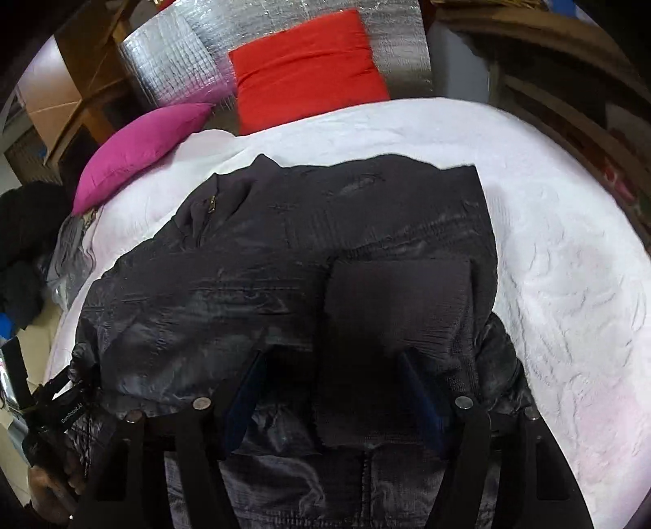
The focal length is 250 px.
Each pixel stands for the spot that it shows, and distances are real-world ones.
From the spot at (237, 490) to the spot at (498, 215) it is 294 millimetres.
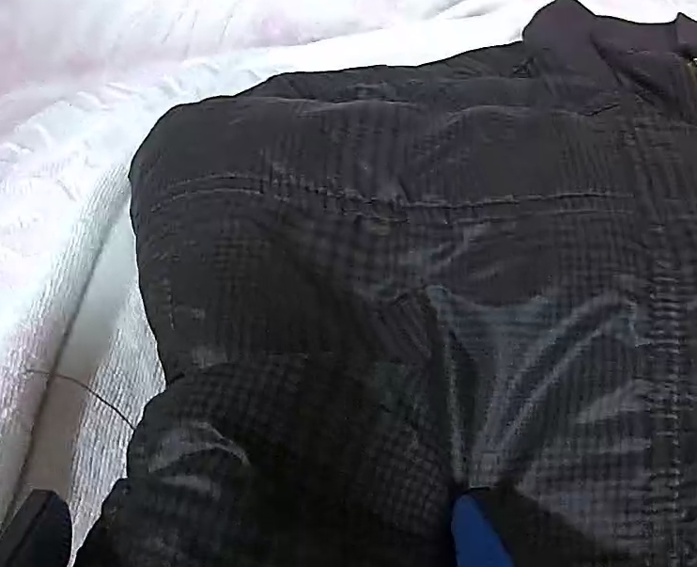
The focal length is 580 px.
From the spot at (280, 116) to the spot at (387, 541) it is 137 millimetres.
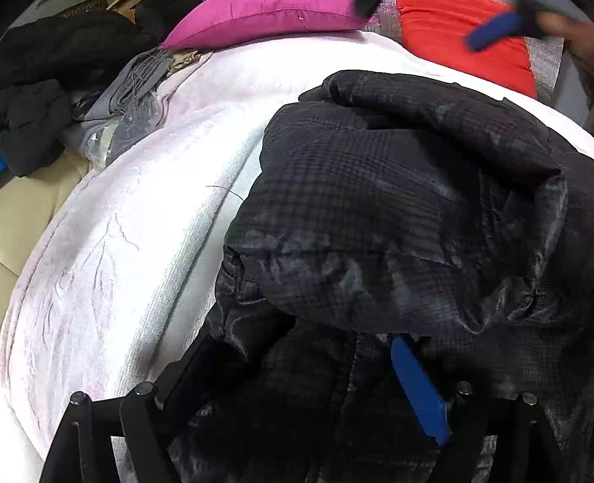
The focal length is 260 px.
From the spot at (467, 84) to the spot at (104, 203) it is 607 millimetres.
